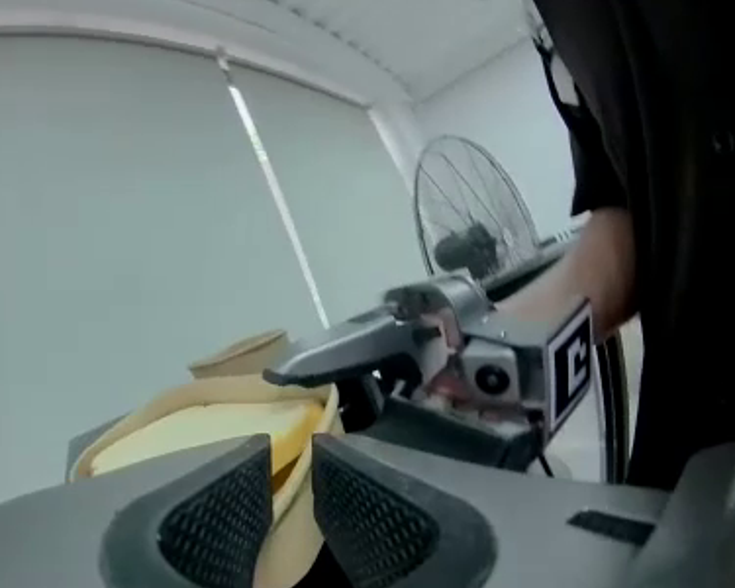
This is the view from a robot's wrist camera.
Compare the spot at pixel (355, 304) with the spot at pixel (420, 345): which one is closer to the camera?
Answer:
spot at pixel (420, 345)
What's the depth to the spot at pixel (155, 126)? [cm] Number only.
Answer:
87.0
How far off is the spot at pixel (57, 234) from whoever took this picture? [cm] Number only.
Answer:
53.7
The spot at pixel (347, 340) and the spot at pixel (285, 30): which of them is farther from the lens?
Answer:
spot at pixel (285, 30)
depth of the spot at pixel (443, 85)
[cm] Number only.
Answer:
307.9
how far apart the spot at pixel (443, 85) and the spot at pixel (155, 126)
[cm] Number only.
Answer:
331.8
